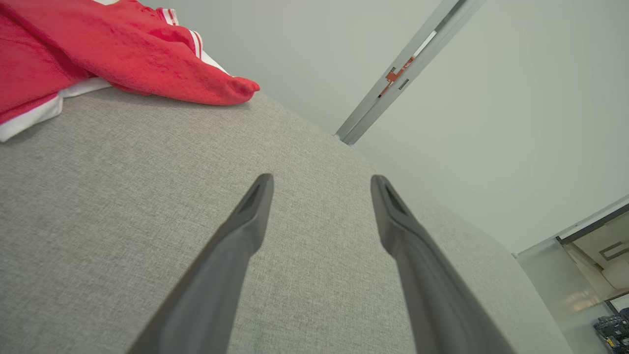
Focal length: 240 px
How far is pixel [308, 52] from me, looking through this camera (inches)? A rough figure will do. Just the number.

25

Which is farther away in this picture, pixel [342, 129] or pixel [51, 211]?

pixel [342, 129]

Which one is farther, camera-wise: pixel [306, 143] or pixel [106, 328]?

pixel [306, 143]

What is the direct line distance between pixel [106, 328] and pixel [342, 129] (inches)? A rough figure will do. Just the number.

28

